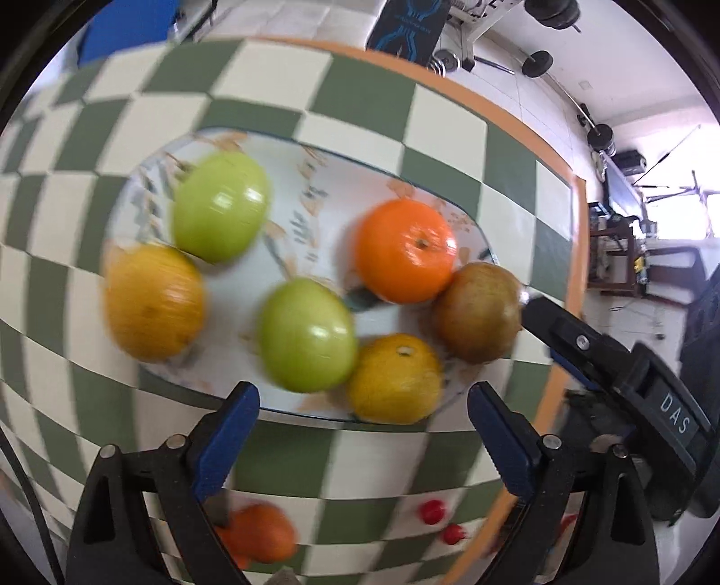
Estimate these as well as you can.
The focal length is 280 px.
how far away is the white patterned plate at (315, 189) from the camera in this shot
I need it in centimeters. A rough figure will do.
It's 17 centimeters away.
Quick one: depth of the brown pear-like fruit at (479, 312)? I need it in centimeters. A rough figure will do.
16 centimeters or so.
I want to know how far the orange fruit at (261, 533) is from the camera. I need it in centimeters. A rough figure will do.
Approximately 15 centimeters.
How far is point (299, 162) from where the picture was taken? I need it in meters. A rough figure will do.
Point (299, 162) sits about 0.16 meters away.
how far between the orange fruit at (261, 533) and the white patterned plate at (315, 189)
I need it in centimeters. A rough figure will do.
26 centimeters
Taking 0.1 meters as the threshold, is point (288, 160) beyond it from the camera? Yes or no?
yes
